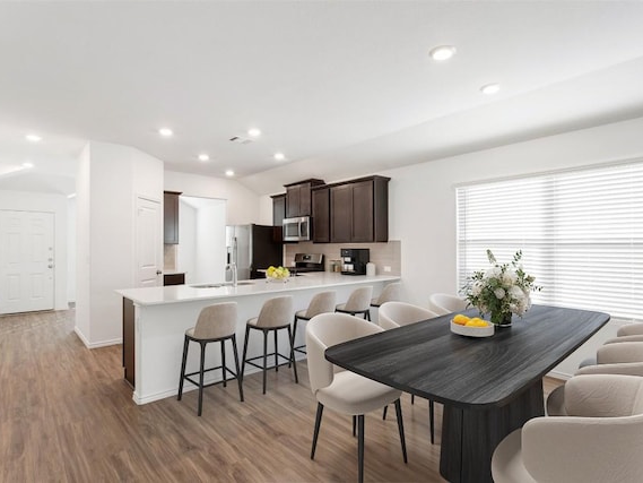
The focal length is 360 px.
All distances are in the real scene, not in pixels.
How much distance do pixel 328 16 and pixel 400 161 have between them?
3.24 m

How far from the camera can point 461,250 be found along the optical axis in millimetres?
4670

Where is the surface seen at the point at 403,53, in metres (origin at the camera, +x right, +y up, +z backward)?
(0.58, 1.31, -2.48)

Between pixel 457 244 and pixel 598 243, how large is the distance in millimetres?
1517

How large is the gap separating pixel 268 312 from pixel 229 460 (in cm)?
132

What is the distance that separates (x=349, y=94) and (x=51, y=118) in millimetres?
3174

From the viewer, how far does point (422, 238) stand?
5065 mm

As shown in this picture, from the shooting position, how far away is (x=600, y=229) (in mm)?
3538

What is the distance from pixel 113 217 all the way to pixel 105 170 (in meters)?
0.64

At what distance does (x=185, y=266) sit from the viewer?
8.74 metres

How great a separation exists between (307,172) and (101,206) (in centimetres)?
312

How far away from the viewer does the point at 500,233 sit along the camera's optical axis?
4332 millimetres

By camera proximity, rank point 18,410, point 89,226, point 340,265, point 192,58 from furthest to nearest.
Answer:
point 340,265, point 89,226, point 18,410, point 192,58

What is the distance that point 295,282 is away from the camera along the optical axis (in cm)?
451

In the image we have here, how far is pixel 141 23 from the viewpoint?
2.16 m

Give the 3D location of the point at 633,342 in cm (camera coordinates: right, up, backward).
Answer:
(188, -61, -211)

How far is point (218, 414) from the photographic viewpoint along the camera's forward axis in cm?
293

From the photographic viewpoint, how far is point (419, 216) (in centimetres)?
510

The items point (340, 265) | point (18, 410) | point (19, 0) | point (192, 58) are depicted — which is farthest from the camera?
point (340, 265)

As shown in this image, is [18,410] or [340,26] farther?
[18,410]

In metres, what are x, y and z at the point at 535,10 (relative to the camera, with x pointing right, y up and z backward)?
(1.21, 1.30, -1.99)

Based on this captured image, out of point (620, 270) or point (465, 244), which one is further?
point (465, 244)

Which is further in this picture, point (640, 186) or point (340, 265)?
point (340, 265)
